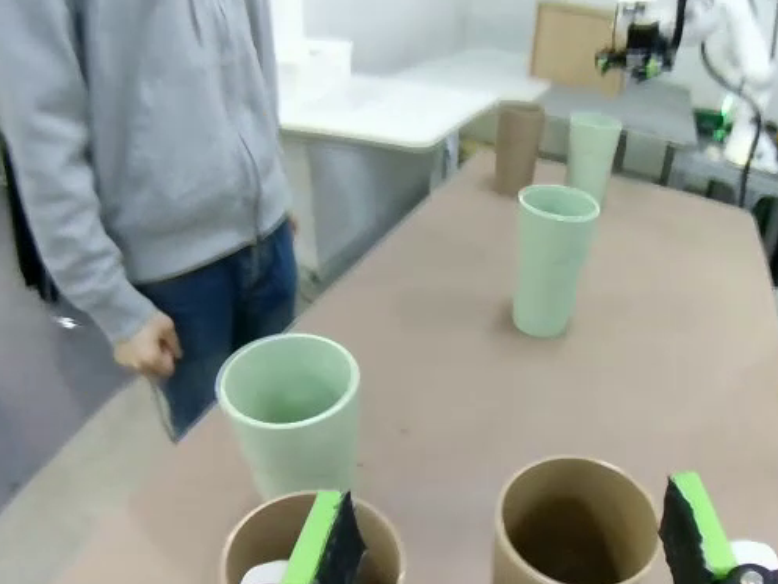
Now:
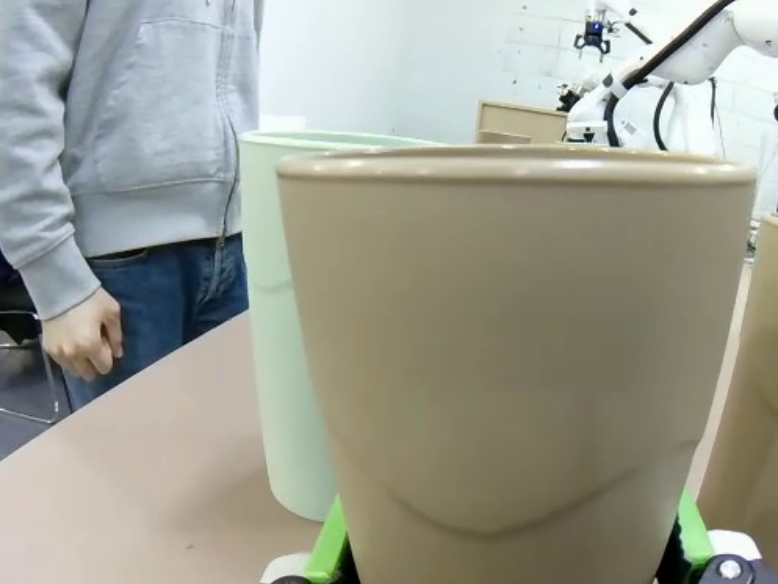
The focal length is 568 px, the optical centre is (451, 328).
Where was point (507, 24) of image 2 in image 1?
out of view
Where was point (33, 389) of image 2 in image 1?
hidden
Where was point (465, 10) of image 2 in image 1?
out of view
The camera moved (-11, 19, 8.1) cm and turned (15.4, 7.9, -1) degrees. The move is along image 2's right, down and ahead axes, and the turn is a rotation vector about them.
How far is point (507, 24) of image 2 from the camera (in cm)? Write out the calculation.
Same point in image 1: out of view, so can't triangulate
Depth by eye ~ 328.9 cm
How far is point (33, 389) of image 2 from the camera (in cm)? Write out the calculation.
Same point in image 1: hidden, so can't triangulate
Depth by eye ~ 181.8 cm
